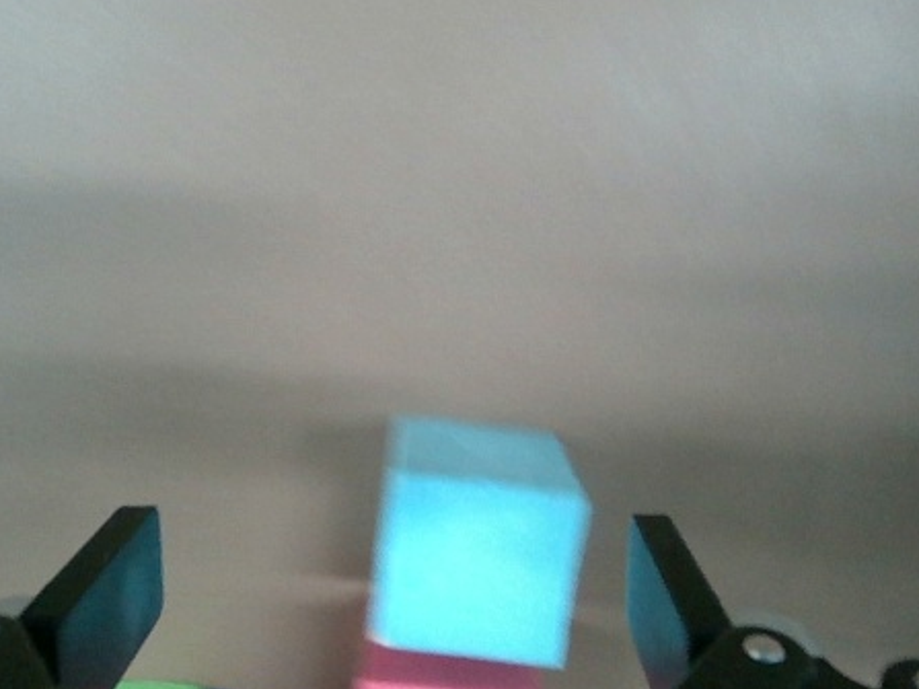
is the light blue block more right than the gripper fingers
Yes
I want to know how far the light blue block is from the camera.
Approx. 25.1 cm
